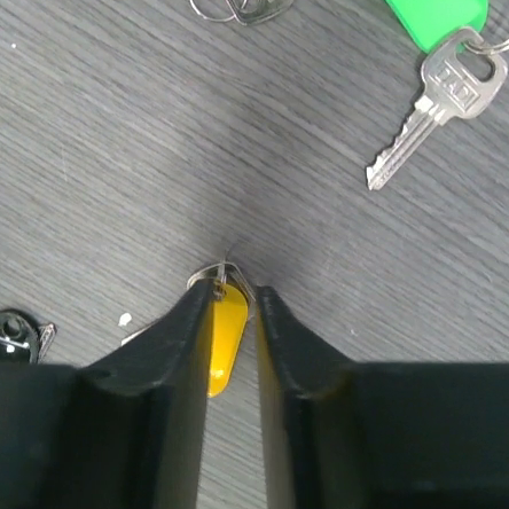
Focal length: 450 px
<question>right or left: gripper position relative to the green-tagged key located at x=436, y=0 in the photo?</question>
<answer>left</answer>
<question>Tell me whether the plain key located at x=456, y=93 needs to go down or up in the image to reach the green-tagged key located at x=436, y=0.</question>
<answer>up</answer>
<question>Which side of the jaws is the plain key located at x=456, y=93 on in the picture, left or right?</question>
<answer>right</answer>
